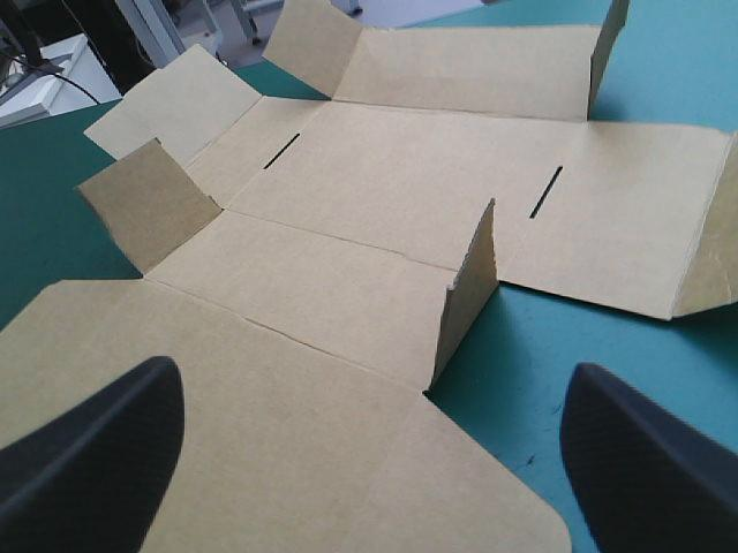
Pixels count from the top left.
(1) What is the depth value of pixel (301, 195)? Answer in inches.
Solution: 20.3 inches
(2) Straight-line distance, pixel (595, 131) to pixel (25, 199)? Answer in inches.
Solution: 24.4 inches
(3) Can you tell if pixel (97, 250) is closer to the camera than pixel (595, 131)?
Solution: no
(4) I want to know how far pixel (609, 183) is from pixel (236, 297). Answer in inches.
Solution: 11.5 inches
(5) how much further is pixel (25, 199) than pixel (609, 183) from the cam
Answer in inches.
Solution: 10.1 inches
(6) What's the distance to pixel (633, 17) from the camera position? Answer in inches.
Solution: 22.1 inches
